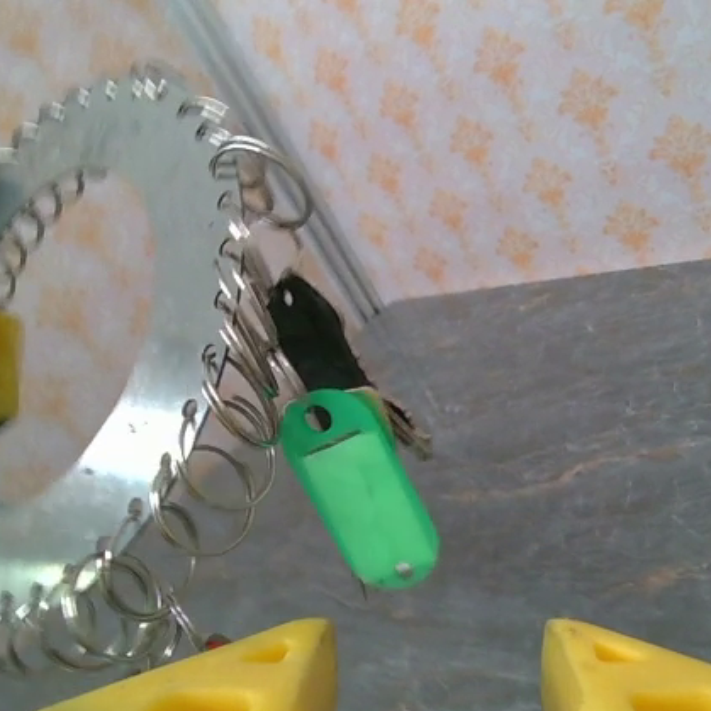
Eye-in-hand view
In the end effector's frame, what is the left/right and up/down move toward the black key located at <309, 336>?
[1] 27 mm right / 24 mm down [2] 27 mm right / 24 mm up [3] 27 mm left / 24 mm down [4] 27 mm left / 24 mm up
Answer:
[4] 27 mm left / 24 mm up
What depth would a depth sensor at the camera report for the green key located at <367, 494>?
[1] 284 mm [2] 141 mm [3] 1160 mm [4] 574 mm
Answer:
[2] 141 mm
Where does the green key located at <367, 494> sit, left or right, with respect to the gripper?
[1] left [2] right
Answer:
[1] left
